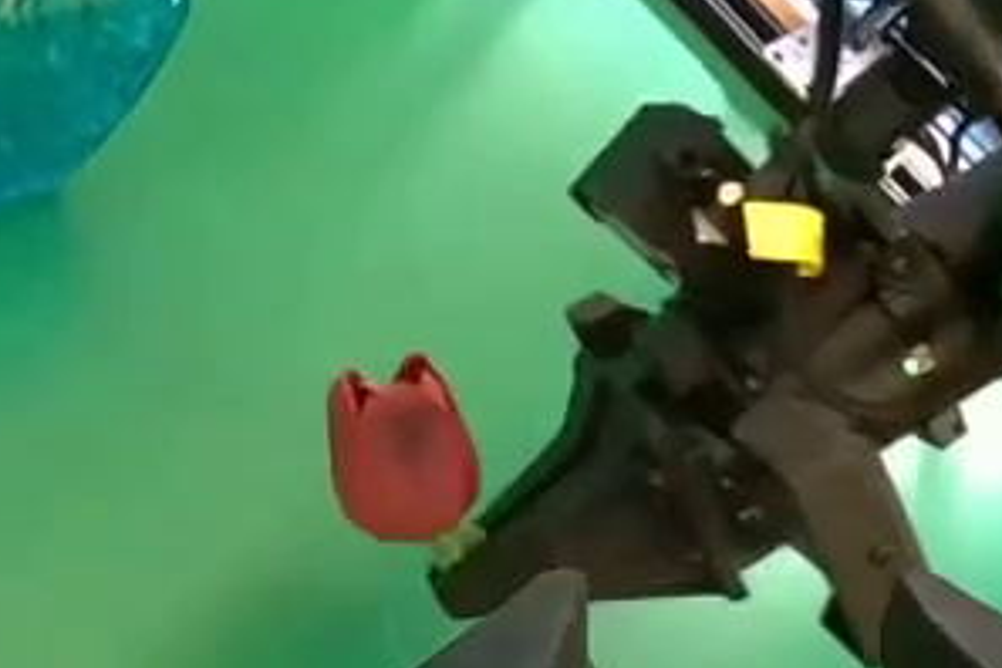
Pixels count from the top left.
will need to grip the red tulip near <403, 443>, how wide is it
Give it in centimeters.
3.5 centimetres

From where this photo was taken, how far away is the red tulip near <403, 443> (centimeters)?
27.5 centimetres

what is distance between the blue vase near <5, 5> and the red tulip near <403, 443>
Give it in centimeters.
15.4 centimetres

